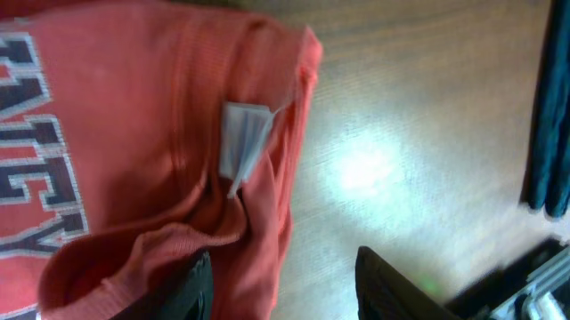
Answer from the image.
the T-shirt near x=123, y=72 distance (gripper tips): 5.2 inches
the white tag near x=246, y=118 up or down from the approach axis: up
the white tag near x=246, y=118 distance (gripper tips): 3.3 inches
